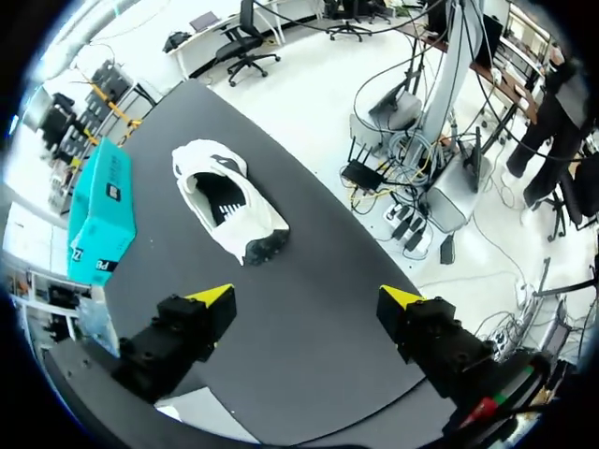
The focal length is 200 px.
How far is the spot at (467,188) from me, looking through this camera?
About 0.661 metres.
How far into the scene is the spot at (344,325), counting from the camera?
About 0.241 metres.
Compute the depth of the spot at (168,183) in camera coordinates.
About 0.389 metres.
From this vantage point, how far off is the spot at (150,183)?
About 0.411 metres.
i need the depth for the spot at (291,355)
About 0.238 metres.
